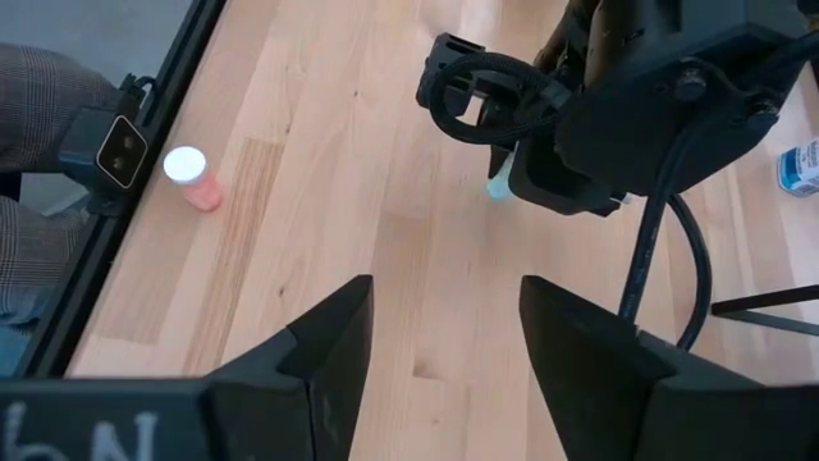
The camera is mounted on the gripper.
**Question:** The gripper must shift which way to line up with the pinkish bottle at (x=192, y=178), left or right?
**Answer:** Left.

**Question:** Teleop check — nudging the hand 40 cm forward, would it still be short of the pinkish bottle at (x=192, y=178)?
**Answer:** Nope.

